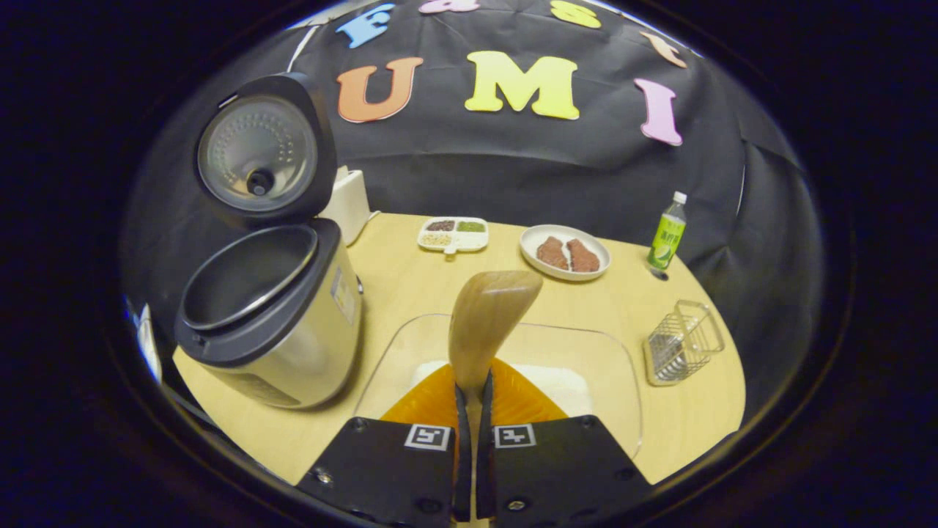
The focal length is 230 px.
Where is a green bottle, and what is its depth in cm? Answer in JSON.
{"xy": [662, 239], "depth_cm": 38.1}
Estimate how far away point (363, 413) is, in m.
0.198
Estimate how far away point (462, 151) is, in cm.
61.5
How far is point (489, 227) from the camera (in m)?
0.599
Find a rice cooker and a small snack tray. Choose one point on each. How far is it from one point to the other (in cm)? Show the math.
Rice cooker: pixel (297, 301), depth ≈ 14.3 cm
Small snack tray: pixel (451, 233), depth ≈ 54.4 cm
Offset across the image ≈ 15.1 cm
Depth offset = 54.4 − 14.3 = 40.1 cm
Distance = √(offset across the image² + depth offset²) = √(15.1² + 40.1²) = 42.8 cm
